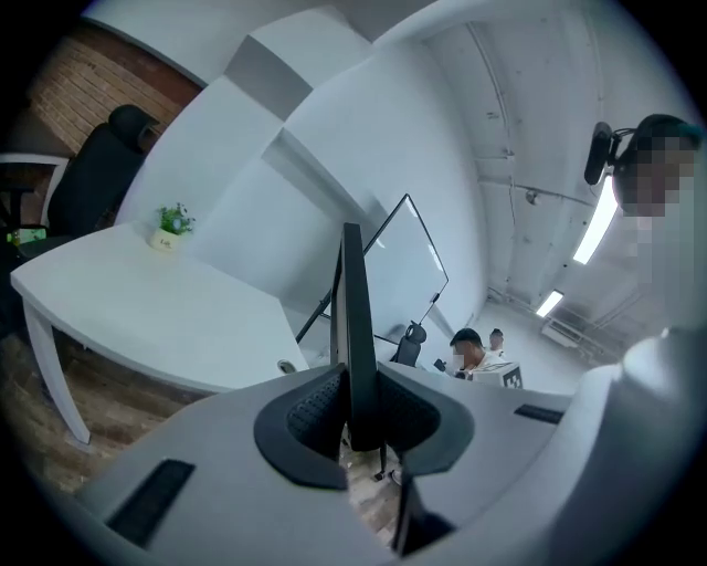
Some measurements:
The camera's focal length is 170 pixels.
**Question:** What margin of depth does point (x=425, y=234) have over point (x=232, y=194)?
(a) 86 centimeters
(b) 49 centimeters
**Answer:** b

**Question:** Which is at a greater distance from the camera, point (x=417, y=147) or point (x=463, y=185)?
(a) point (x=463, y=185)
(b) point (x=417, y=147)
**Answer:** a

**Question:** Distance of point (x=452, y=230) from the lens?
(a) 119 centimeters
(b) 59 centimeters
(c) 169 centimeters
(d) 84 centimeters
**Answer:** c

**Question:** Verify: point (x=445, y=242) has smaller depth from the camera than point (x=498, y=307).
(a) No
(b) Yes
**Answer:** b

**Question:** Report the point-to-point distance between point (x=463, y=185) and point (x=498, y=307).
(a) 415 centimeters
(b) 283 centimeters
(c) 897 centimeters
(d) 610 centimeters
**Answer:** a

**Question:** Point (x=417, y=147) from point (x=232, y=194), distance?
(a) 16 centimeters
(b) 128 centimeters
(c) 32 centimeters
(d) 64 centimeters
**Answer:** b

